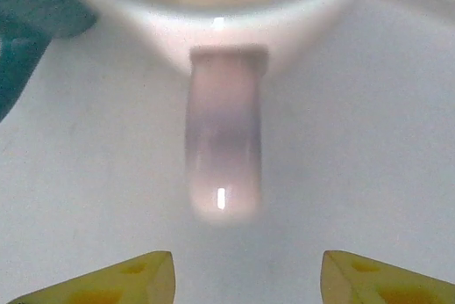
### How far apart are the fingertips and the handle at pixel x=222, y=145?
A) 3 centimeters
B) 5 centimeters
B)

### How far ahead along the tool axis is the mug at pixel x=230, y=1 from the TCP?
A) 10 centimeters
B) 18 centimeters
A)

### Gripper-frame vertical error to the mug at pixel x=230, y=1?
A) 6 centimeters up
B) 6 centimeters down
A)

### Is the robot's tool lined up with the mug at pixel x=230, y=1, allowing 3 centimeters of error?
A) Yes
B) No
B)

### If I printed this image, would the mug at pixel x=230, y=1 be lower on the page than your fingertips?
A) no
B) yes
A)

